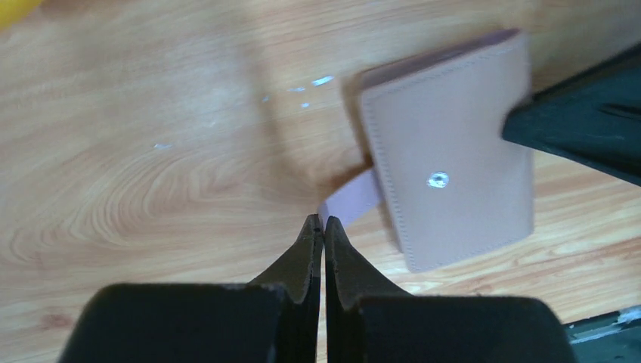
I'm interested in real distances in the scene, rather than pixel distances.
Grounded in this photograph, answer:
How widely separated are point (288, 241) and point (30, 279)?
136mm

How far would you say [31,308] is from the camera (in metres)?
0.18

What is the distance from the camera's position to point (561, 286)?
8.89 inches

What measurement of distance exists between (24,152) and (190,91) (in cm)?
7.9

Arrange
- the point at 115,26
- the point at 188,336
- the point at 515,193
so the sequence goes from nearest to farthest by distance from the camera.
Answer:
the point at 188,336, the point at 115,26, the point at 515,193

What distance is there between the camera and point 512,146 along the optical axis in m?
0.15

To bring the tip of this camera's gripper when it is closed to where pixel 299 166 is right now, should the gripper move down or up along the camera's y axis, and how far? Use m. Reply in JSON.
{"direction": "up", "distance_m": 0.026}

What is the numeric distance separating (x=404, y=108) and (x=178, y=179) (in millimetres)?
111

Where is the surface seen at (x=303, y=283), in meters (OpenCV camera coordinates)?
(-0.005, 0.023, 0.076)

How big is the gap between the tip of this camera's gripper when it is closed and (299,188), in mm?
27

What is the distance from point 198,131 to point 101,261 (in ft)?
0.30

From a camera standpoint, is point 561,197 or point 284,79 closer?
point 284,79

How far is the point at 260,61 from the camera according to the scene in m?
0.14

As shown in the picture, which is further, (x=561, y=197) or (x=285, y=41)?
(x=561, y=197)

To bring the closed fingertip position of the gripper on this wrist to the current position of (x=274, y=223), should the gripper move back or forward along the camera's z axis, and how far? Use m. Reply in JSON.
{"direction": "forward", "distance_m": 0.025}

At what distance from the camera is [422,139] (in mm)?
149

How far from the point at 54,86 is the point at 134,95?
3.1 centimetres

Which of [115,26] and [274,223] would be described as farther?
[274,223]

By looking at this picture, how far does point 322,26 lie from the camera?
5.42 inches

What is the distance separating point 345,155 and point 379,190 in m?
0.03

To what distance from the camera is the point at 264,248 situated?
0.18 metres

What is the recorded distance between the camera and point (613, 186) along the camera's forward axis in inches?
7.68

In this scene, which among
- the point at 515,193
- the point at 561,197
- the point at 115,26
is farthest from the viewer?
the point at 561,197

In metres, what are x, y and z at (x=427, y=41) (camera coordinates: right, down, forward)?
(0.045, -0.064, 0.146)

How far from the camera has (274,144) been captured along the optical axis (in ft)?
0.51

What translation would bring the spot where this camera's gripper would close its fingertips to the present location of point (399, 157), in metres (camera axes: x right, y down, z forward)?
(0.035, -0.030, 0.002)

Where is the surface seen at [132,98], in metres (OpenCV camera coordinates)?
(-0.084, -0.037, 0.140)
